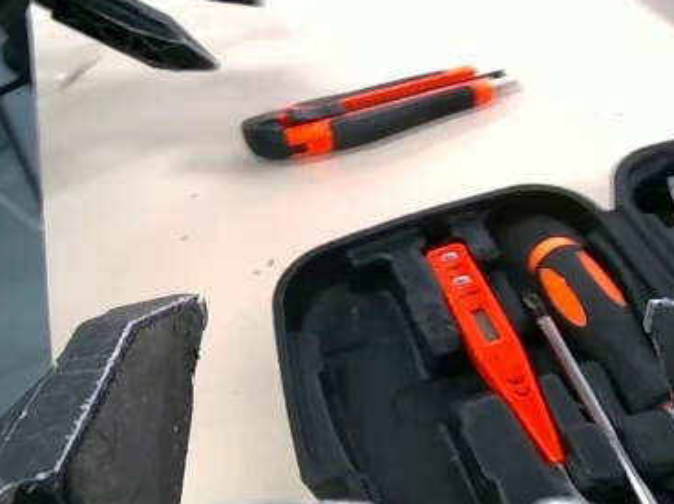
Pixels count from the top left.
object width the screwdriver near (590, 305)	26 mm
